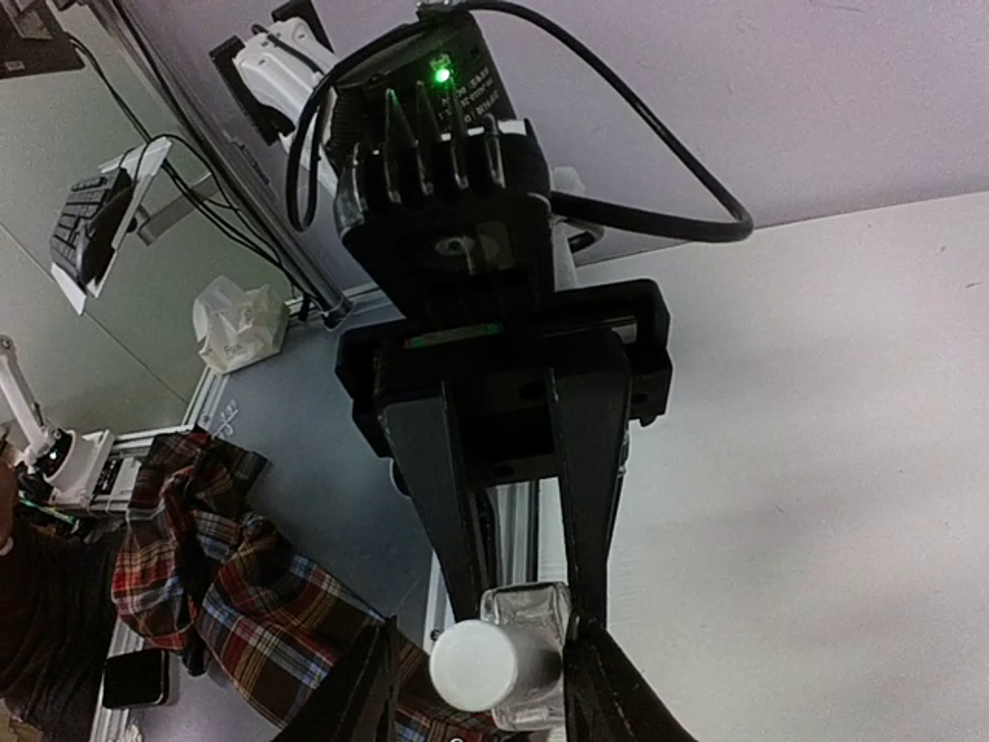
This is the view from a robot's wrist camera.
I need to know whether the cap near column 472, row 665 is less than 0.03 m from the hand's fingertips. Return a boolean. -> true
